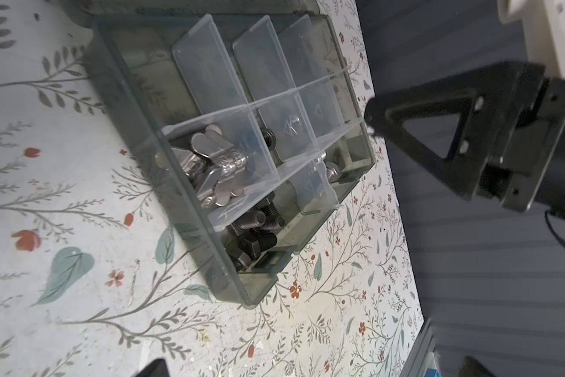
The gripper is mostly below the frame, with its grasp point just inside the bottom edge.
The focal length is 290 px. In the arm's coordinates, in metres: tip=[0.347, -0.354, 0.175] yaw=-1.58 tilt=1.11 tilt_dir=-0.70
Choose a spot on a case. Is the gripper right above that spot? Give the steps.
Case: pixel (124, 84)
Spot straight below the gripper: (115, 342)
Offset right in the picture ≈ -0.036 m, ignoring height (the point only appears right of the landing spot because of the viewpoint)
Offset up in the picture ≈ 0.137 m
Picture right, in the arm's axes = (cos(yaw), sin(yaw)) = (cos(-1.58), sin(-1.58)) = (-0.009, -1.000)
Picture up, in the arm's axes = (-sin(yaw), cos(yaw)) = (1.000, -0.009)
Move = offset right * picture right + offset up * picture up = -0.036 * (-0.009, -1.000) + 0.137 * (1.000, -0.009) = (0.137, 0.035) m
New position = tip + move = (0.347, -0.354) + (0.137, 0.035) = (0.484, -0.319) m
Length of the move = sqrt(0.137^2 + 0.035^2) = 0.141 m
Lined up (within 0.02 m)? 0.141 >= 0.02, so no
